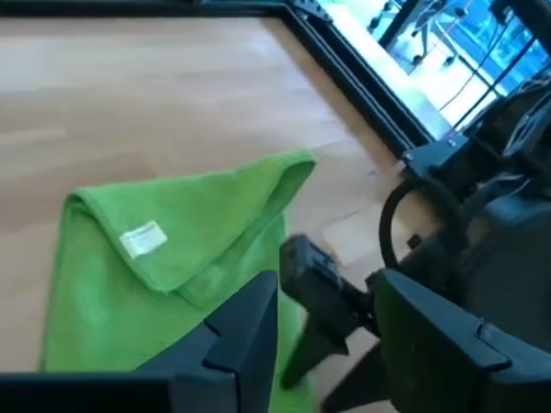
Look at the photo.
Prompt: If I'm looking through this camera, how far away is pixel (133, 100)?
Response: Somewhere near 42.5 cm.

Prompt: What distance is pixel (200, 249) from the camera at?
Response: Close to 35.5 cm.

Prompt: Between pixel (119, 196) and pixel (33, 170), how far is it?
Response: Close to 7.1 cm.

